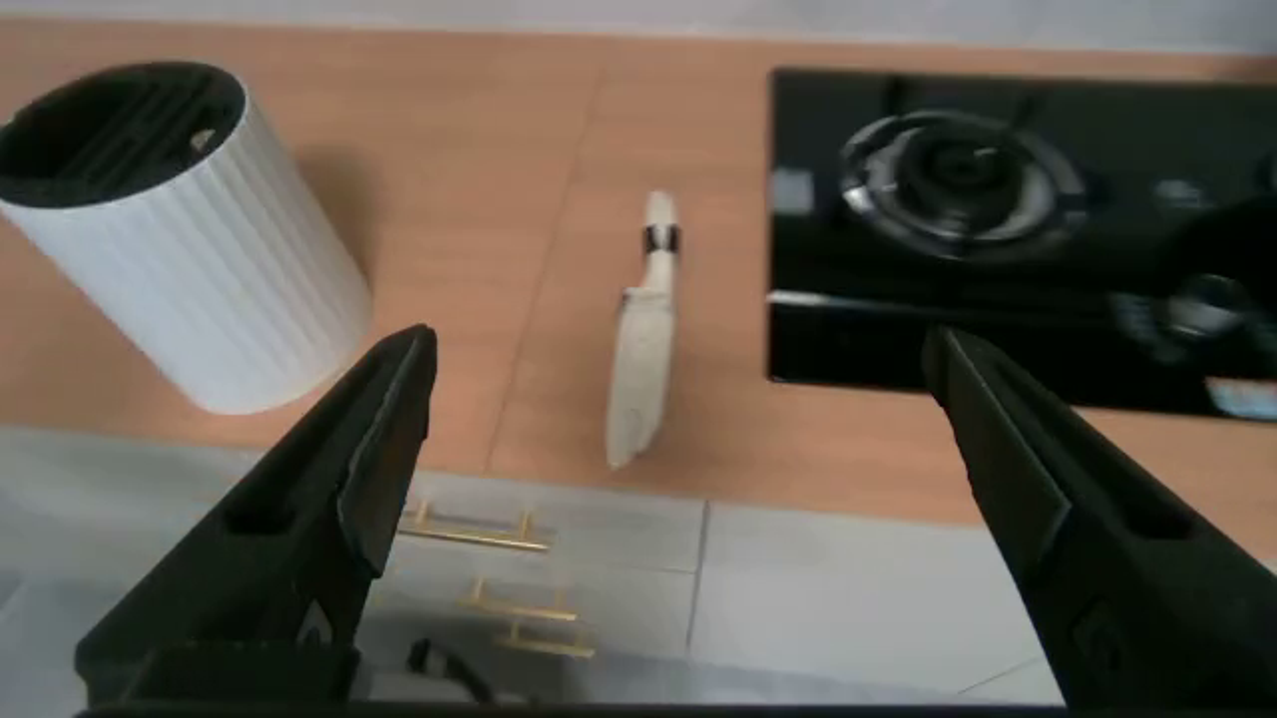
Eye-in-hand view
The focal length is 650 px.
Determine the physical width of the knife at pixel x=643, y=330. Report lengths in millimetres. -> approximately 41 millimetres
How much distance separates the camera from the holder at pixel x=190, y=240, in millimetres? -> approximately 367 millimetres
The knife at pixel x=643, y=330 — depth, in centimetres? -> approximately 47.9 centimetres
